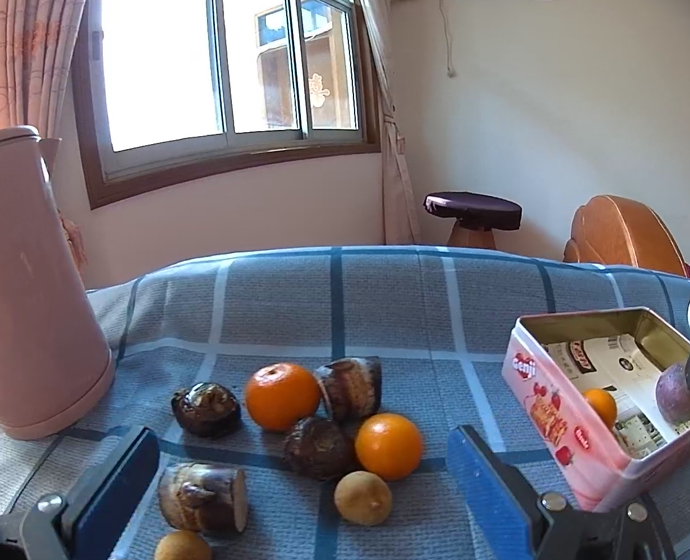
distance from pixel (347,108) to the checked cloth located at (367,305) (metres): 2.09
